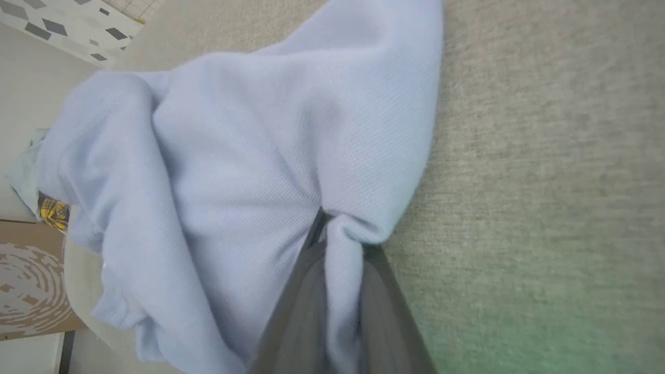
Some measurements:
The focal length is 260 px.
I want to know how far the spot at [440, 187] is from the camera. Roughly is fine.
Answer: 8 centimeters
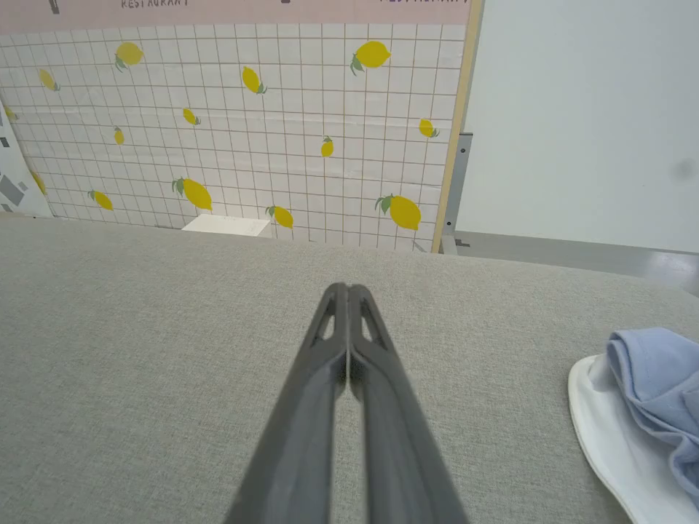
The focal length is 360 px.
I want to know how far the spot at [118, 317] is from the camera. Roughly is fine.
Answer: 32 centimeters
